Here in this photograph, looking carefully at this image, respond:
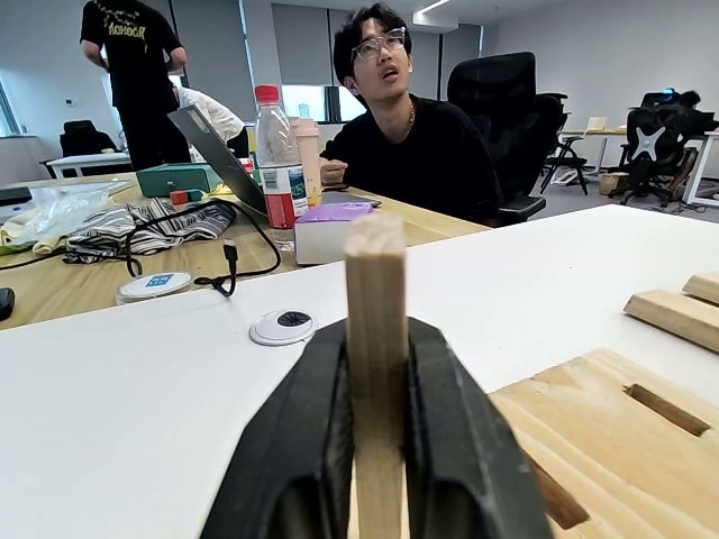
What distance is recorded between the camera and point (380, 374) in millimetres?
71

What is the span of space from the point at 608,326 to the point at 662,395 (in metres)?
0.097

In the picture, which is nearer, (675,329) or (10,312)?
(675,329)

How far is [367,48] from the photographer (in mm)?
784

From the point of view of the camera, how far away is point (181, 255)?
0.438 meters

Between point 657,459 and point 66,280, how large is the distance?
0.527 m

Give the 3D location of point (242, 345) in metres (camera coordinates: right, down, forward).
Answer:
(-0.088, 0.034, 0.234)

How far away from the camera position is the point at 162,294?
0.330 m

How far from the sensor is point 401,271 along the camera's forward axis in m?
0.065

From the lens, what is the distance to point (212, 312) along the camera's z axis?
271mm

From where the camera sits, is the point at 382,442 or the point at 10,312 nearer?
the point at 382,442

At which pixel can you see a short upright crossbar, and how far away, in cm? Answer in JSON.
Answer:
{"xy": [376, 337], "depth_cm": 6.9}

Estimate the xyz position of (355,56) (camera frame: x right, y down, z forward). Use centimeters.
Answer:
(-3.4, -56.1, 80.1)

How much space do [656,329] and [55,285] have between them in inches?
22.31

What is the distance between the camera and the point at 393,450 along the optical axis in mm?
79

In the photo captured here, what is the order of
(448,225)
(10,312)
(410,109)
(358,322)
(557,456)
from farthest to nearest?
1. (410,109)
2. (448,225)
3. (10,312)
4. (557,456)
5. (358,322)

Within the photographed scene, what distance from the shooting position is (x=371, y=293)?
0.066 meters
